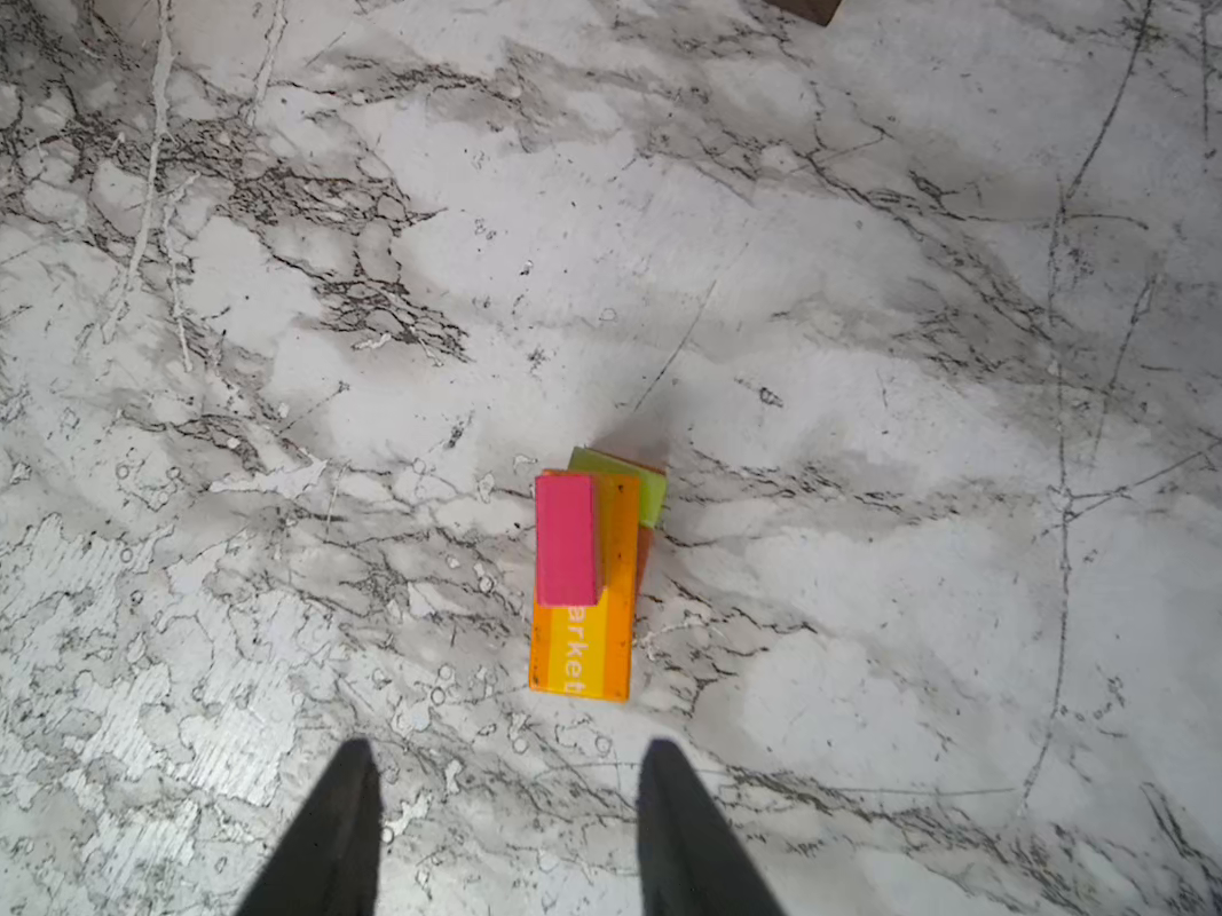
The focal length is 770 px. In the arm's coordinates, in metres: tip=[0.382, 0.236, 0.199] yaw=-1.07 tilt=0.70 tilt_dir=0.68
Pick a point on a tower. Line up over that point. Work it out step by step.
Tower: at (584, 568)
Where the gripper would land: (568, 643)
Error right in the image ≈ 0.007 m
Error up in the image ≈ 0.020 m
Image right, in the arm's axes = (cos(yaw), sin(yaw)) = (cos(-1.07), sin(-1.07)) = (0.480, -0.877)
Image up, in the arm's axes = (-sin(yaw), cos(yaw)) = (0.877, 0.480)
Move = error right * image right + error up * image up = 0.007 * (0.480, -0.877) + 0.020 * (0.877, 0.480) = (0.021, 0.003) m
Goal = tip + move = (0.382, 0.236) + (0.021, 0.003) = (0.403, 0.239) m
Length of the move = sqrt(0.021^2 + 0.003^2) = 0.021 m
Lined up already (within 0.02 m)? 0.021 >= 0.02, so no
